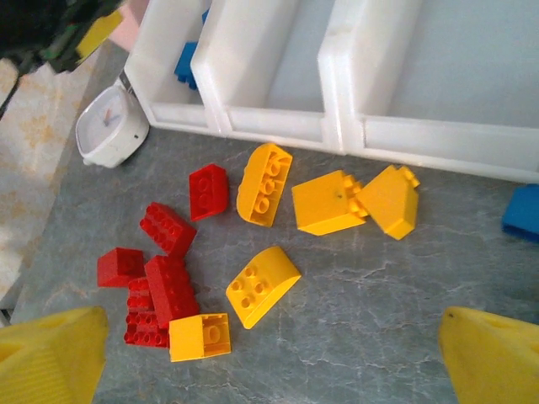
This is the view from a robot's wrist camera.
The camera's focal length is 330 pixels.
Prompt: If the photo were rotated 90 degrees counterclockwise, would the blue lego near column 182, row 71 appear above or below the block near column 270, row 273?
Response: below

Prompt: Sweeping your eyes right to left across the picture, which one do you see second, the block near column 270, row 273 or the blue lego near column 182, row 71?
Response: the blue lego

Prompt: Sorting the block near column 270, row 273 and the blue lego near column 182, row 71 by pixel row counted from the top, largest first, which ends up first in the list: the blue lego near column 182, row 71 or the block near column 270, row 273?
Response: the block

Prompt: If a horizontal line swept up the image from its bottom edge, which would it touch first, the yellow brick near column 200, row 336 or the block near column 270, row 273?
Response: the yellow brick

